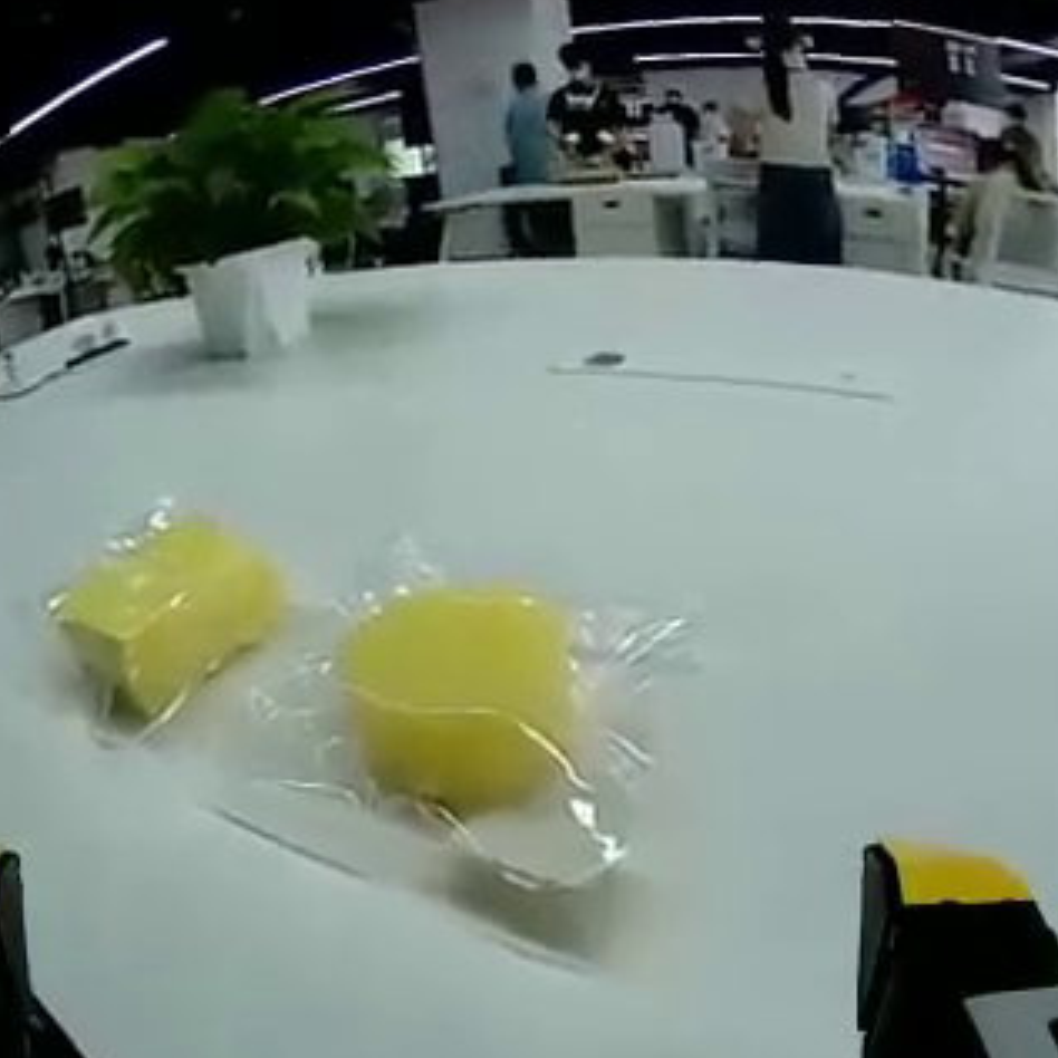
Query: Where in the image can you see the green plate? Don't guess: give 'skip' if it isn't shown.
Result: skip
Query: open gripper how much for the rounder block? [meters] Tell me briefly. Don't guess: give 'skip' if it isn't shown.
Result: 0.076m, roughly.
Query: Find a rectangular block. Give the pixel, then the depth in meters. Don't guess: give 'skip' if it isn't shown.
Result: 172,607, 0.289m
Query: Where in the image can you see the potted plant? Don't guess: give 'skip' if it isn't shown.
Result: 249,215
